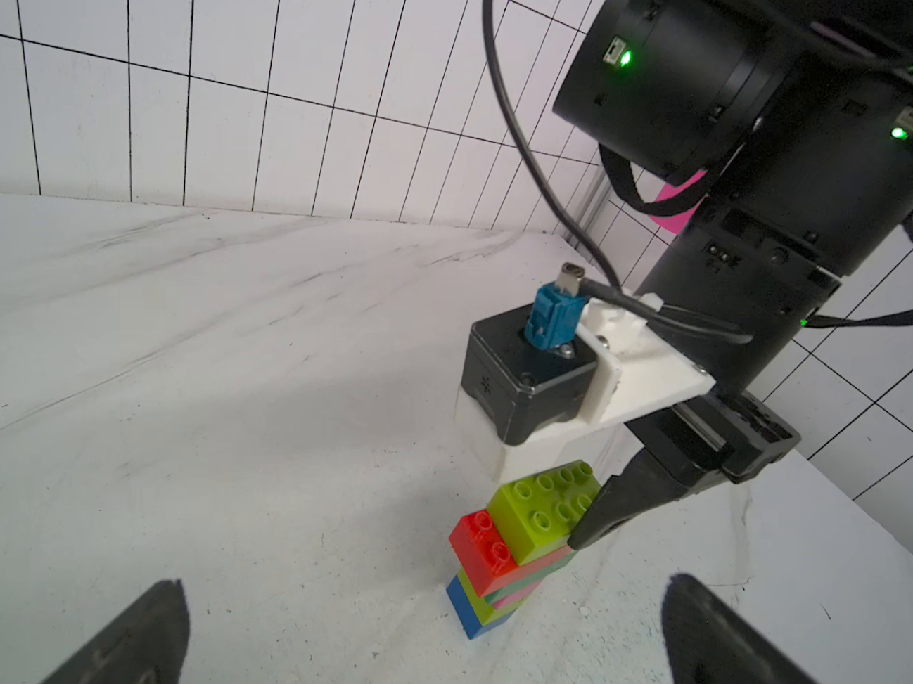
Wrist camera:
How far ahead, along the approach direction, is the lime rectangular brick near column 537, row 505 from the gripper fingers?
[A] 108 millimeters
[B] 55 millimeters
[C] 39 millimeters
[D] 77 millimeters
[A] 108 millimeters

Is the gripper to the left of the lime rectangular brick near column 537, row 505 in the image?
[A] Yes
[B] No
[A] Yes

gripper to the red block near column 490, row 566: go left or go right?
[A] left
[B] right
[B] right

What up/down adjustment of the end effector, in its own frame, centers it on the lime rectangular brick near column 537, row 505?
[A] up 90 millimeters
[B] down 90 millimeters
[B] down 90 millimeters

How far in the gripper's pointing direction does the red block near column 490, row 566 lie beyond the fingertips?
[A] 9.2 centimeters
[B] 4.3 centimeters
[A] 9.2 centimeters

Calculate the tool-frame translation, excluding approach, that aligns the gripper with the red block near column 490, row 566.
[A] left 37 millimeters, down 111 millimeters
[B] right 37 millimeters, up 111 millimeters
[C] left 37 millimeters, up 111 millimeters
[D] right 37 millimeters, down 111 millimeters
[D] right 37 millimeters, down 111 millimeters

